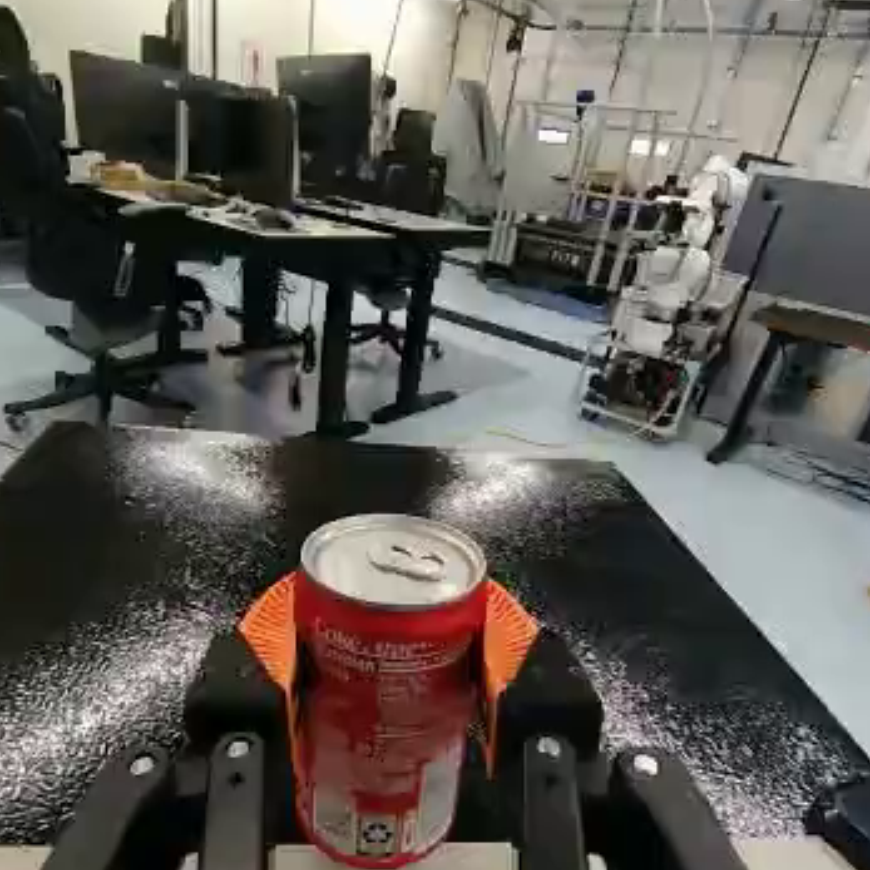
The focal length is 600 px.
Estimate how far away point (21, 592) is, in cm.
31.5
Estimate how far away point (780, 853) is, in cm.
22.8
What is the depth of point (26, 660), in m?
0.279
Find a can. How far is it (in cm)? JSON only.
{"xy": [392, 592], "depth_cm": 15.9}
